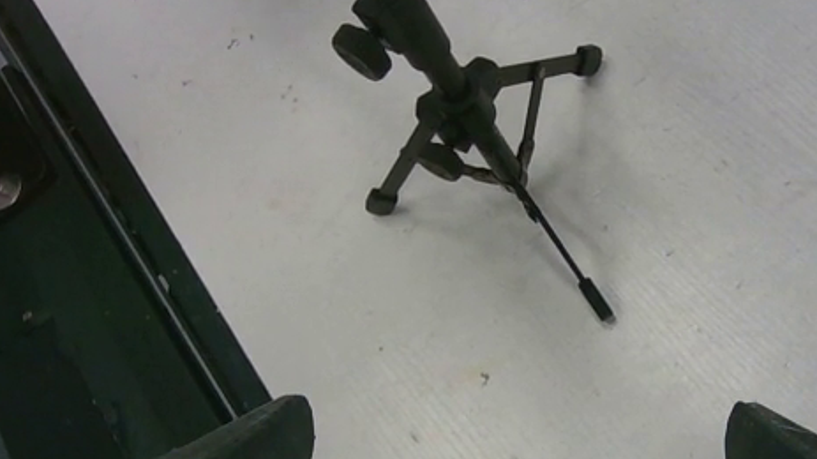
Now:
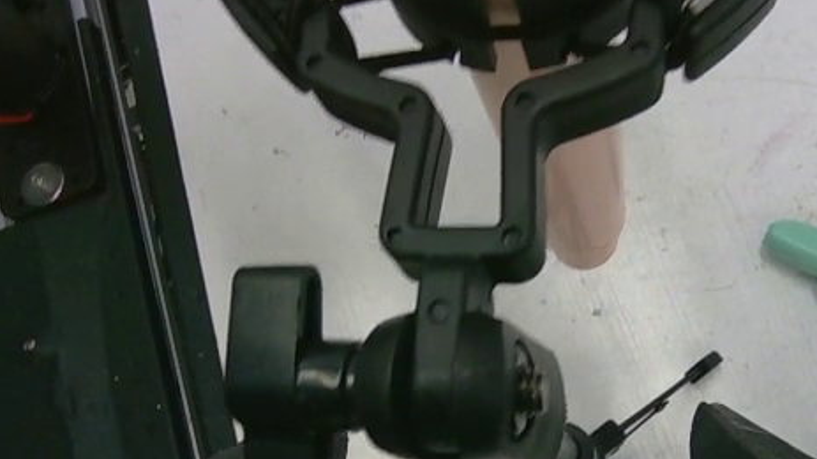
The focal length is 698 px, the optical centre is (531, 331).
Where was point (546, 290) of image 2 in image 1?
hidden
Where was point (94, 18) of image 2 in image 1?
[13, 61]
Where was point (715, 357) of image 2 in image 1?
[595, 50]
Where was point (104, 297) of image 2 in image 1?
[79, 255]
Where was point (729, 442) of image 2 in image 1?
on the gripper
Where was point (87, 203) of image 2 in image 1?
[45, 193]
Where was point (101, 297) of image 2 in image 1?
[76, 256]
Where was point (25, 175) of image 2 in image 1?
out of view
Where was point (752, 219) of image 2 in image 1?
out of view
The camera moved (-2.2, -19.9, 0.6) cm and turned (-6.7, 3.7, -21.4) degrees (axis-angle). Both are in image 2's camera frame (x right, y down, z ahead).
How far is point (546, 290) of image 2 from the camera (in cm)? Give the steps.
Match in image 1: hidden, so can't triangulate
Depth by eye ≈ 39.8 cm
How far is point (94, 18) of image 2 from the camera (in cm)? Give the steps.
Match in image 1: (13, 61)
Lens distortion: too large to triangulate
Depth by eye ≈ 48.1 cm
